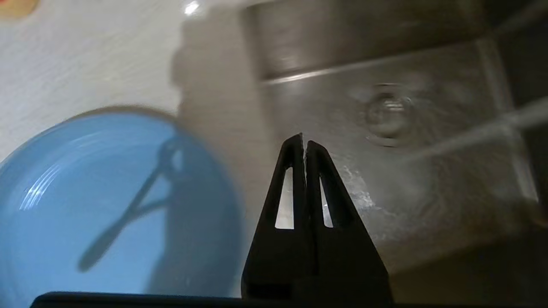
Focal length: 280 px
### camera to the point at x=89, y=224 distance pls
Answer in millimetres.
217

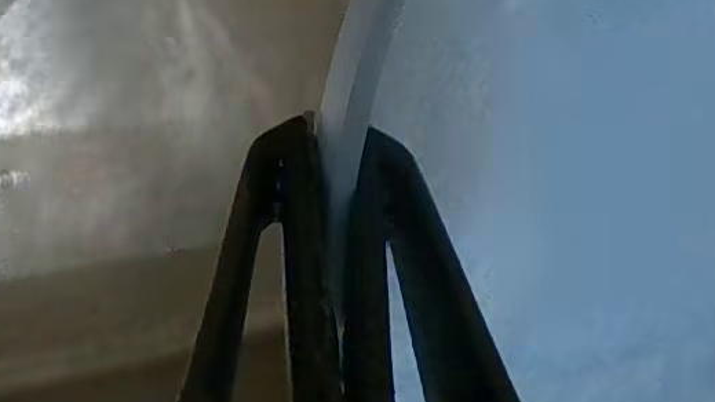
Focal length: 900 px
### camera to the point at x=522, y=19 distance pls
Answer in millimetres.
150

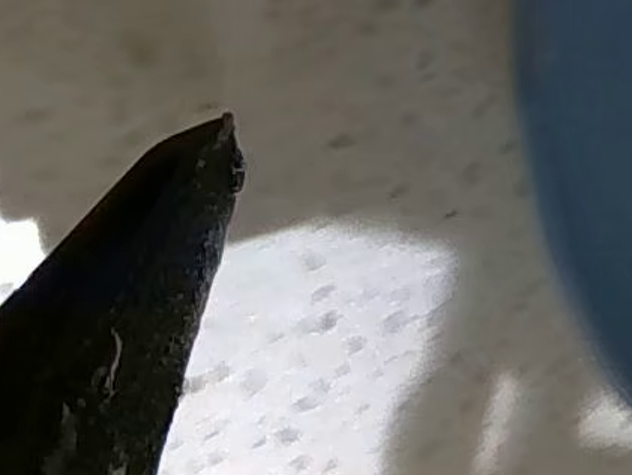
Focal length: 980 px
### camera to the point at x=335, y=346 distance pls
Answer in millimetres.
149

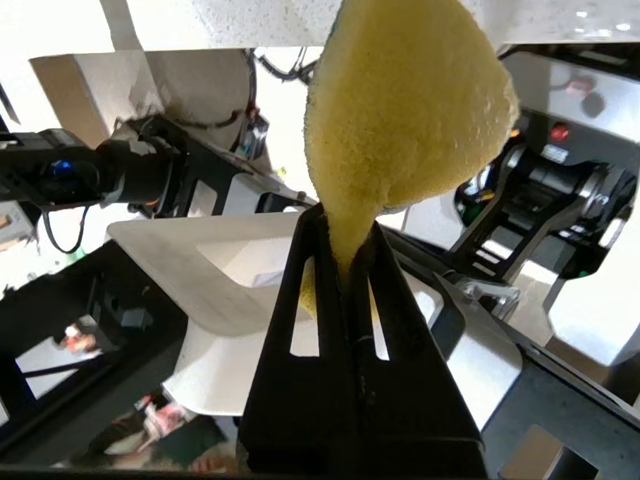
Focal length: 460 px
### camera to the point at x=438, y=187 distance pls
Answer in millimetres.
112

